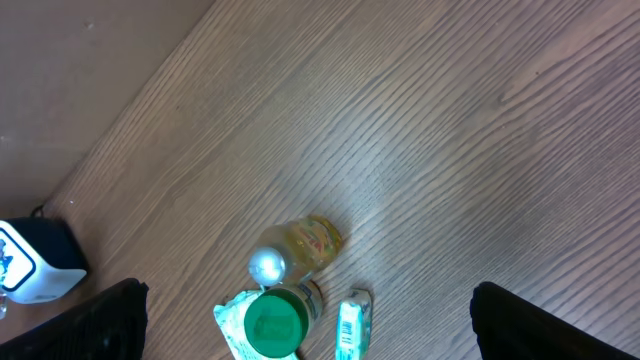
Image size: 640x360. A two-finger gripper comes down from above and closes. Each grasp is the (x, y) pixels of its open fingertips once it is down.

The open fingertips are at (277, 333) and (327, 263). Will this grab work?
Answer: No

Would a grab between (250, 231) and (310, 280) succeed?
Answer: Yes

